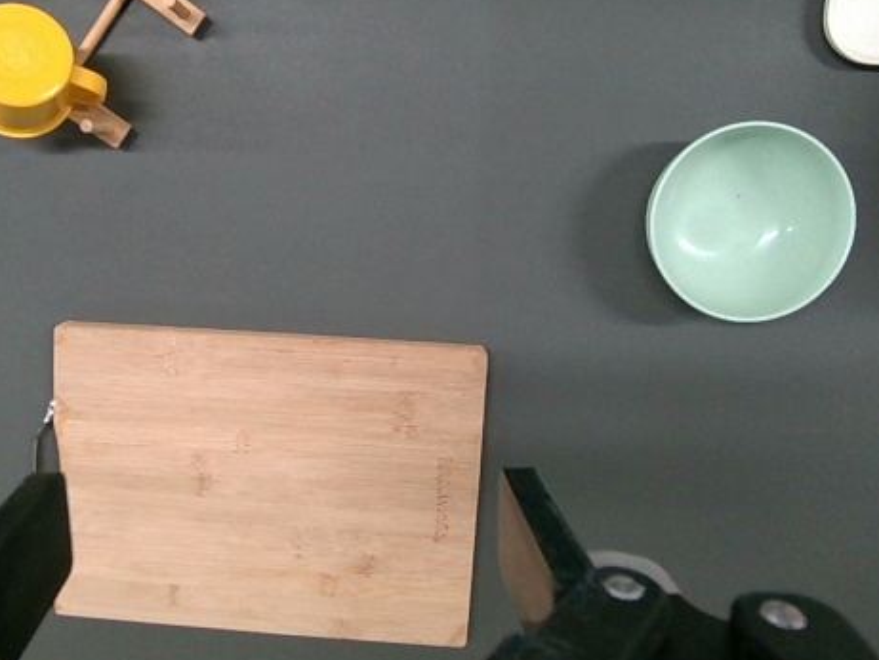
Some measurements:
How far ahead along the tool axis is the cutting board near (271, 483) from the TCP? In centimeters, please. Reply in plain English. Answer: Something like 39.0 centimeters.
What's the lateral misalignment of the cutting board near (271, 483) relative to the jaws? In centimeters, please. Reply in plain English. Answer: Something like 3.8 centimeters to the left.
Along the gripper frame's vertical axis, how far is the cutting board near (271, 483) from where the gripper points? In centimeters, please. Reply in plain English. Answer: It's 16.0 centimeters down.
